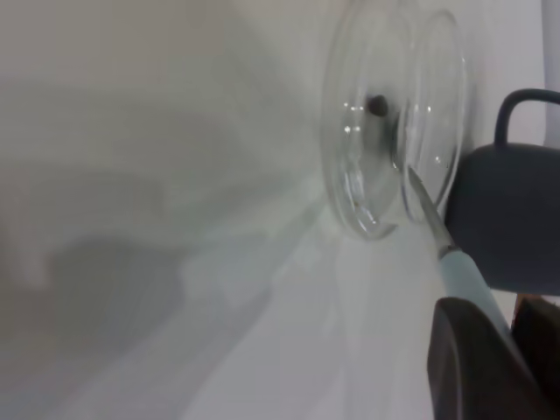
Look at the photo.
What is the depth value of the spot at (202, 217)?
=> about 0.13 m
In terms of depth, which comes first from the camera: the lid at (358, 188) or the spot at (473, 339)?
=> the spot at (473, 339)
Can you tell me whether the spot at (87, 370) or the spot at (477, 230) is closer to the camera?
=> the spot at (87, 370)
Verify: the spot at (487, 143) has smaller depth from the camera than the spot at (31, 384). True or false?
=> false
